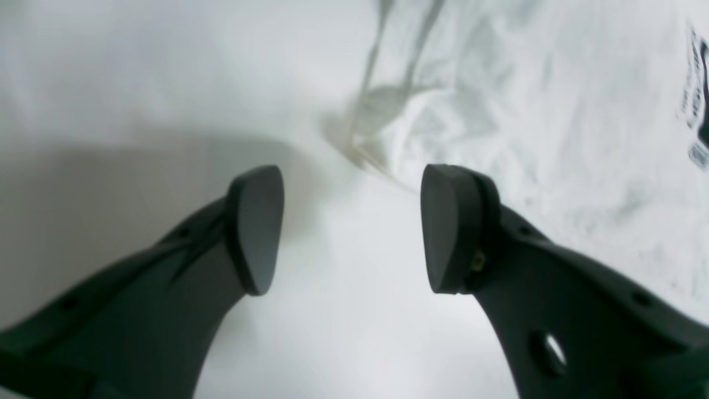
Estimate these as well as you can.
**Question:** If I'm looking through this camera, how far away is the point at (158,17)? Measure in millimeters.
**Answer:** 121 millimeters.

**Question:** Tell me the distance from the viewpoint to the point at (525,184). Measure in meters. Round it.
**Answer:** 0.18 meters.

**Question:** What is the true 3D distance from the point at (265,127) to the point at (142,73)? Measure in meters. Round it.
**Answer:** 0.05 meters.

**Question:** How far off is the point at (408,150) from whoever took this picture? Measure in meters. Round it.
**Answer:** 0.16 meters.

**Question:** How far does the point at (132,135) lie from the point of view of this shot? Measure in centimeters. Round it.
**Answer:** 11 centimeters.

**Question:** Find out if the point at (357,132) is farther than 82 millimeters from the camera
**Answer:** Yes.

